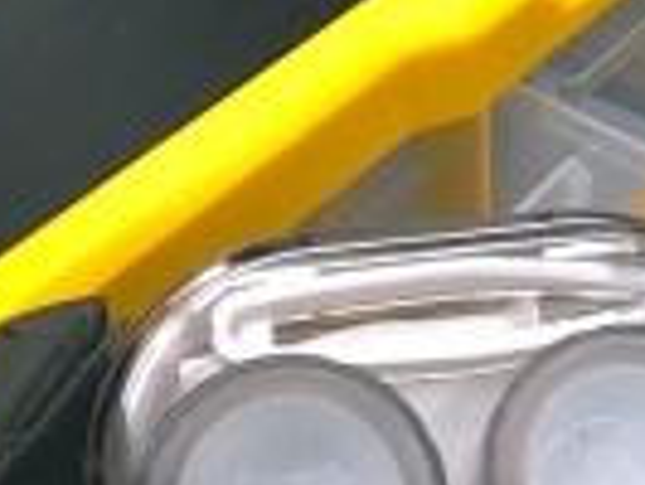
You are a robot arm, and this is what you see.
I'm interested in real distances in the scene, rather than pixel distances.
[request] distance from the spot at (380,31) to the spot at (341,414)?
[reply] roughly 7.0 centimeters
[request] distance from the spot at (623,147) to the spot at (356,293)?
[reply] roughly 7.0 centimeters
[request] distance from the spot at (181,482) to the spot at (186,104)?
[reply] roughly 6.3 centimeters
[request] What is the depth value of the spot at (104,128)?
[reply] roughly 13.8 centimeters
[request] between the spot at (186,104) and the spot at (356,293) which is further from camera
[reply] the spot at (186,104)
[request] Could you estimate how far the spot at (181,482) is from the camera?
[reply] roughly 9.0 centimeters
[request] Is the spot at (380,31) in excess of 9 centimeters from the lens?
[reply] yes
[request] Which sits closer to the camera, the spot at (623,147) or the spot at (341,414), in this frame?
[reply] the spot at (341,414)
